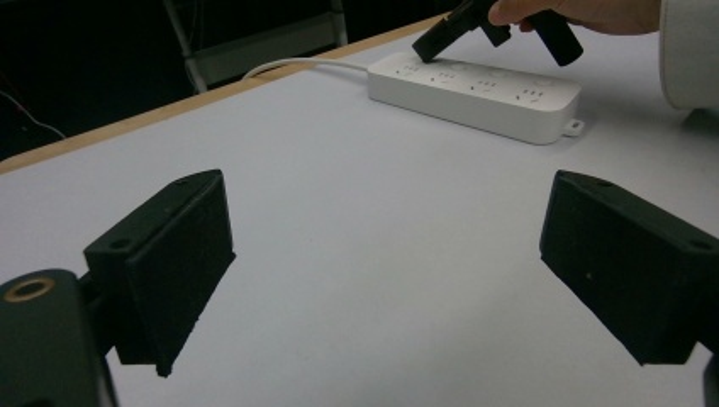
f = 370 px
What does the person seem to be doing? They seem to be holding a black object against the top of a power strip, perhaps to plug it in or take it out.
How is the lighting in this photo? Rather dim, with a dark background.
How far into the scene is the surface at [285, 99], counting from the camera? Tell me briefly. Somewhere near 0.439 m.
I need to know: is the surface at [0, 241] over 0.2 m from the camera? yep
depth from camera for the point near [473, 94]
Tell me briefly. It's roughly 0.325 m from the lens.
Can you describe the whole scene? A white power strip with a cord sits on a pale tabletop with a wood-coloured edge, and the area beyond the table is dark. At the top right, a person's hand holds a black object over the strip. Two dark gripper jaws are open in the foreground.
